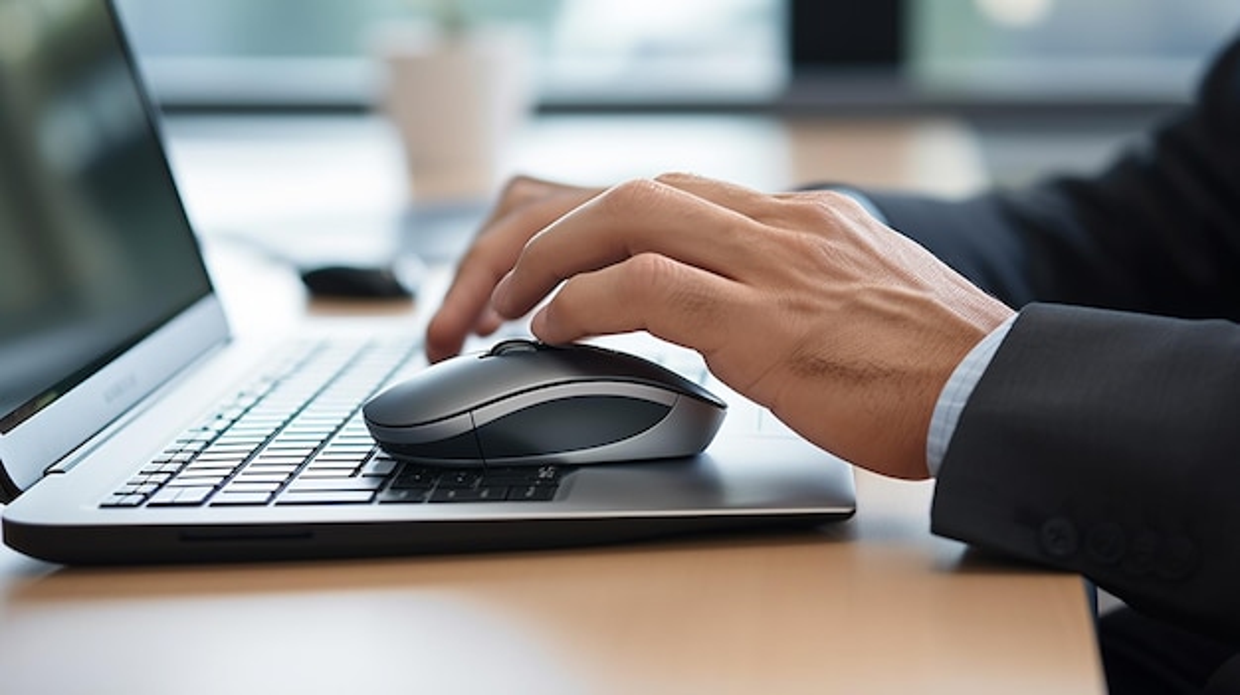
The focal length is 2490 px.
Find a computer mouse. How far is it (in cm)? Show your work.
Location: (545, 410)
Opposite edges: (363, 410), (723, 406)
Span in the image = √((723 - 363)² + (410 - 406)²) = 360 px
Physical span ≈ 10.0 cm
Distance from the camera = focal length · physical span / span in the image = 2490 · 10.0 / 360 = 69.2 cm
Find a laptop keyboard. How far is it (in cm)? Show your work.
Location: (315, 444)
Opposite edges: (102, 503), (565, 468)
Span in the image = √((565 - 102)² + (503 - 468)²) = 464 px
Physical span ≈ 13.3 cm
Distance from the camera = focal length · physical span / span in the image = 2490 · 13.3 / 464 = 71.4 cm
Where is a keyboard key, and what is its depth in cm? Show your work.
Location: (327, 497)
Opposite edges: (276, 501), (373, 496)
Span in the image = √((373 - 276)² + (501 - 496)²) = 97 px
Physical span ≈ 2.6 cm
Distance from the camera = focal length · physical span / span in the image = 2490 · 2.6 / 97 = 66.7 cm
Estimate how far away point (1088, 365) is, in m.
0.667
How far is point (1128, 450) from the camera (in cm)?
64.9
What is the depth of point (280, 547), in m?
0.659
